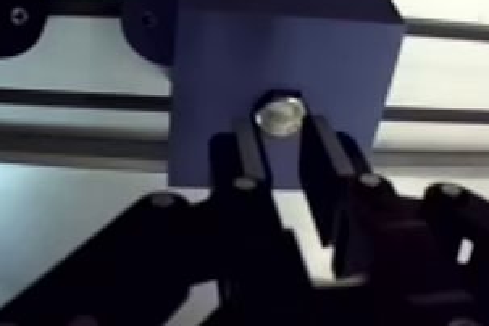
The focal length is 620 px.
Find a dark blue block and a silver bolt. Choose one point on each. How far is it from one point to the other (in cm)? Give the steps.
Dark blue block: pixel (289, 25), depth ≈ 19.2 cm
Silver bolt: pixel (278, 117), depth ≈ 20.8 cm
Gap across the image ≈ 3.0 cm
Depth gap = 20.8 − 19.2 = 1.6 cm
Total distance = √(gap across the image² + depth gap²) = √(3.0² + 1.6²) = 3.4 cm
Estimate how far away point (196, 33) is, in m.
0.19
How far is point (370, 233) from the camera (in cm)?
11.4
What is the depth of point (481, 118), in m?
0.30
